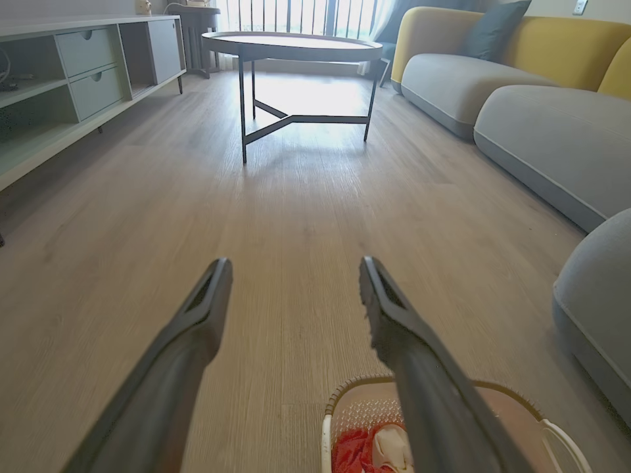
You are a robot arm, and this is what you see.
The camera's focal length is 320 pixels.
[request] Does this frame include the basket? Reply YES or NO.
[reply] YES.
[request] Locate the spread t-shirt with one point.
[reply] I can't spot any spread t-shirt.
[request] How far is the round coffee table at [292, 45] from where the picture was taken? Reply in plain English.
[reply] Somewhere near 113.7 cm.
